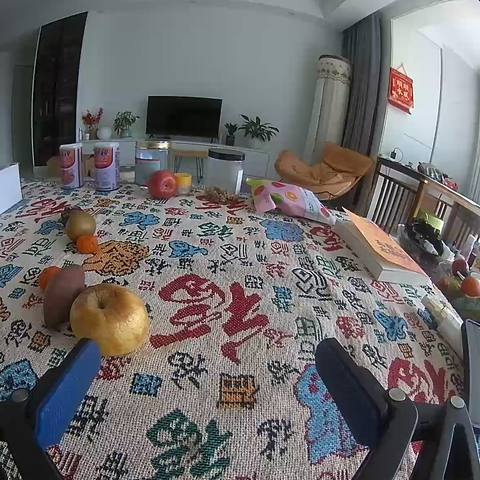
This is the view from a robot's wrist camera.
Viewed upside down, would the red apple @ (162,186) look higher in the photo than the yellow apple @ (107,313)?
no
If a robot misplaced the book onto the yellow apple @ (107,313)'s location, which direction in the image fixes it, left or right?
right
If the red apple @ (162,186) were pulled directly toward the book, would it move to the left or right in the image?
right
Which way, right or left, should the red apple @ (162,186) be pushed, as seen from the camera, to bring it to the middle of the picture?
right
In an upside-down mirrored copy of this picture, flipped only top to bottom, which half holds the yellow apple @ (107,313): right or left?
left
